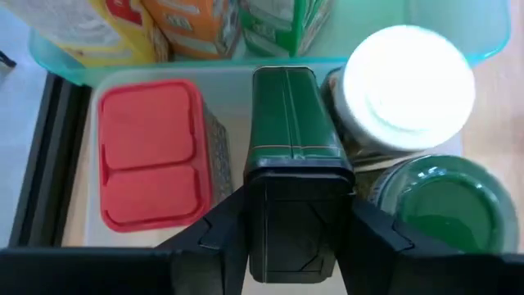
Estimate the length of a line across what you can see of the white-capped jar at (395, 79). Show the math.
Real size ≈ 4.4 cm
Opposite edges: (376, 33), (425, 149)
Apparent size = √((425 - 376)² + (149 - 33)²) = 126 px
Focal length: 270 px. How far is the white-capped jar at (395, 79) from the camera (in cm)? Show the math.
Distance = focal length · real size / apparent size = 270 · 4.4 / 126 = 9.4 cm
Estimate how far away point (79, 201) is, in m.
0.192
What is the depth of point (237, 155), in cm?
19.5
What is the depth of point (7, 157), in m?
1.042
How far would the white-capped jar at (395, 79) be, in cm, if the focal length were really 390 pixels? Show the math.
Distance = focal length · real size / apparent size = 390 · 4.4 / 126 = 13.6 cm
